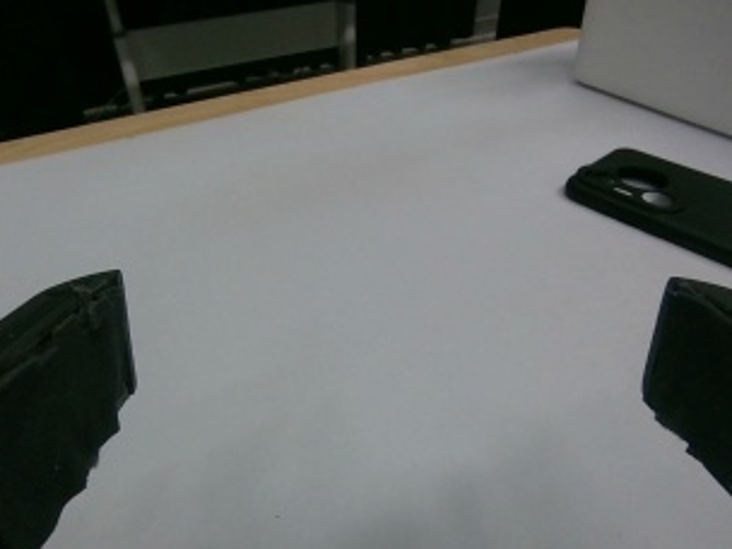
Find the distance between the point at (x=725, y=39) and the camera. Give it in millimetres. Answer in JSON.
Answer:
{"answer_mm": 368}
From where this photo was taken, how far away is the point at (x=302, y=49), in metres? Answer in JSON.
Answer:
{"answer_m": 1.790}
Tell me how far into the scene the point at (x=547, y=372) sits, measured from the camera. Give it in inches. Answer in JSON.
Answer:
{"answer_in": 8.6}
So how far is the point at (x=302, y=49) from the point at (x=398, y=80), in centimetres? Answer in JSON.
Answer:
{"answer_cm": 145.4}
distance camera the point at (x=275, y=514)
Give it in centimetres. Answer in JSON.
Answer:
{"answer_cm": 16.8}
